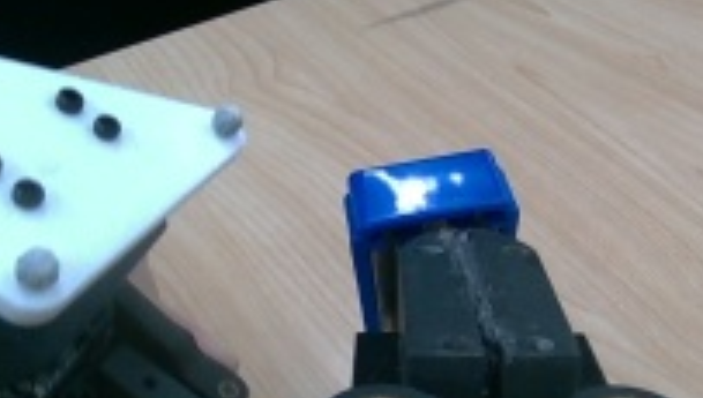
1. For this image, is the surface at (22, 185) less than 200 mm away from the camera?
yes
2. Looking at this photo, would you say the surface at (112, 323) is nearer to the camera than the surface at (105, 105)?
no
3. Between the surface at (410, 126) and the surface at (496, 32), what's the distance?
Close to 104 mm.
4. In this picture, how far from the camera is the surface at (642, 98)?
About 362 mm.
